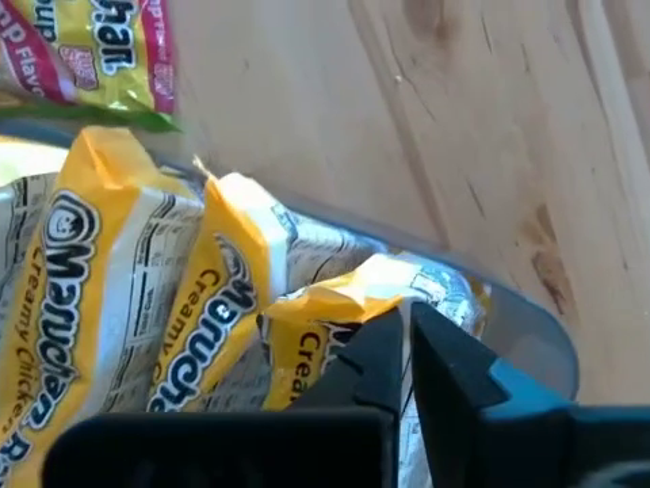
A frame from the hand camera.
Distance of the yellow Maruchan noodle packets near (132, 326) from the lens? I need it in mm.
128 mm
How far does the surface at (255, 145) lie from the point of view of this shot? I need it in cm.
20.6 cm
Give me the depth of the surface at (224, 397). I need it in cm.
12.7 cm
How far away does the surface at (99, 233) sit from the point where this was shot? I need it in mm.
115 mm
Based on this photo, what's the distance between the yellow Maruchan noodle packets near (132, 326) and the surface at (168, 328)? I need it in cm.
1.0 cm
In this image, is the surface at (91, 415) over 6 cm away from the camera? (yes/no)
yes
